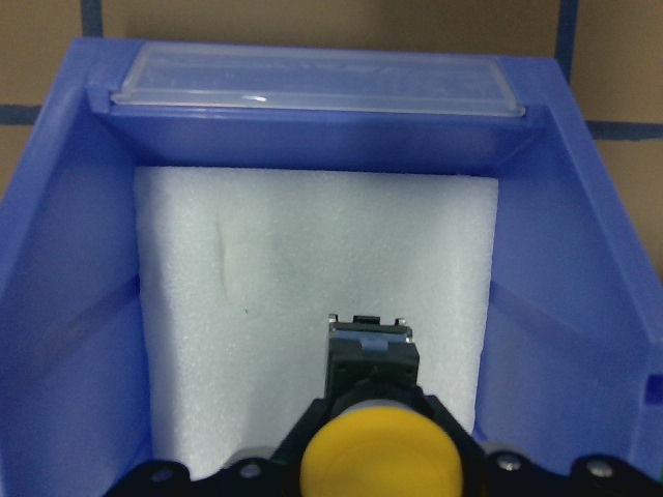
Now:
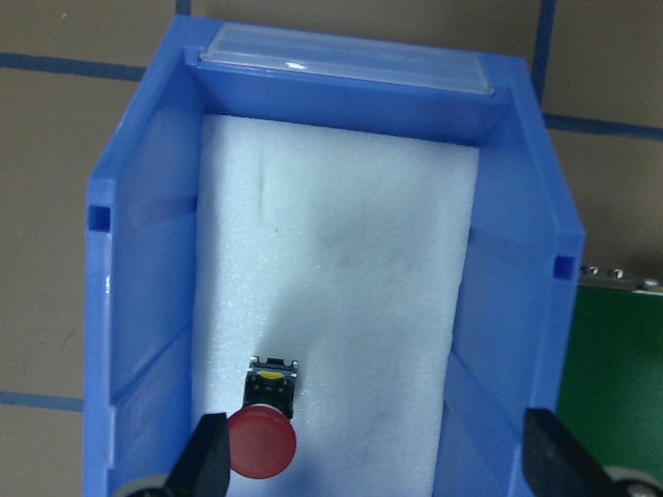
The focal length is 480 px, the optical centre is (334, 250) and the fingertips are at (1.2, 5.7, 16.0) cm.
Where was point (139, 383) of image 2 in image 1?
out of view
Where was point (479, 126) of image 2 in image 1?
[499, 153]
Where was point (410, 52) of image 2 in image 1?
[402, 62]
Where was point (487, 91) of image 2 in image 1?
[515, 112]
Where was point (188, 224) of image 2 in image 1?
[130, 314]
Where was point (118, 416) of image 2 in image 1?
out of view
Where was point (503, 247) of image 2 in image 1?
[551, 329]
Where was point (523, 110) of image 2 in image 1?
[570, 138]
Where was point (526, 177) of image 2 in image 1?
[580, 233]
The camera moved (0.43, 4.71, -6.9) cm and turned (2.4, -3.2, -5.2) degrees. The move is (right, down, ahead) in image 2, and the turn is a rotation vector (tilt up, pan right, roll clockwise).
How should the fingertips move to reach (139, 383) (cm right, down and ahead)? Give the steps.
In image 1: out of view, so can't triangulate
Depth by eye ≈ 23.6 cm
Right of the camera = (x - centre x) * depth / focal length = (139 - 334) * 23.6 / 480 = -9.6 cm
Down from the camera = (y - centre y) * depth / focal length = (383 - 250) * 23.6 / 480 = 6.5 cm
From the fingertips = (right, down, depth) - fingertips = (-9.6, 6.5, 23.6) - (1.2, 5.7, 16.0) = (-10.8, 0.8, 7.6) cm
Is that point where the fingertips would close? no
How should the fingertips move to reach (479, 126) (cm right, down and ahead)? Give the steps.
In image 1: (499, 153)
Lens distortion: small
With the camera's turn undone = (499, 153) rotated by (-2.4, 3.2, 5.2) degrees = (536, 189)
Shift in y = 189 - 126 = 63 px
Pixels from centre = 189 - 250 = -61 px
Depth = (focal length * move down - pixels from centre * move ahead) / shift = (480 * 4.71 - (-61) * (-6.9)) / 63 = (2260.8 - 420.9) / 63 = 1839.9 / 63 = 29.2 cm
Right of the camera = (x - centre x) * depth / focal length = (479 - 334) * 29.2 / 480 = 8.8 cm
Down from the camera = (y - centre y) * depth / focal length = (126 - 250) * 29.2 / 480 = -7.5 cm
From the fingertips = (right, down, depth) - fingertips = (8.8, -7.5, 29.2) - (1.2, 5.7, 16.0) = (7.6, -13.2, 13.2) cm
Is that point where the fingertips would close? no
